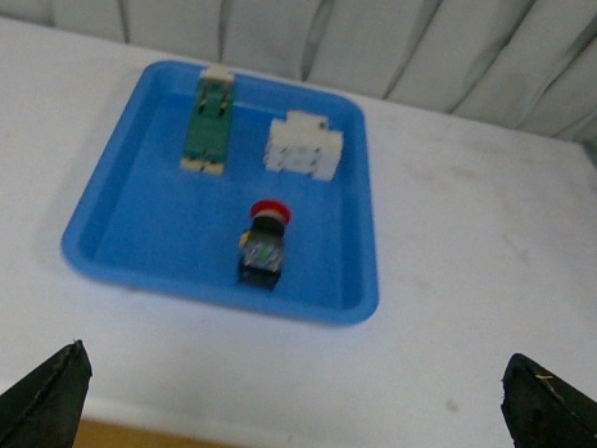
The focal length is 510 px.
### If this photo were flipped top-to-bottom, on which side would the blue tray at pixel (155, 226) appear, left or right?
left

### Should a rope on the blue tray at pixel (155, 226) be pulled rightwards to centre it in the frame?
yes

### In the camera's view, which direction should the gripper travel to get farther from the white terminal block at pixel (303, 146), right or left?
left

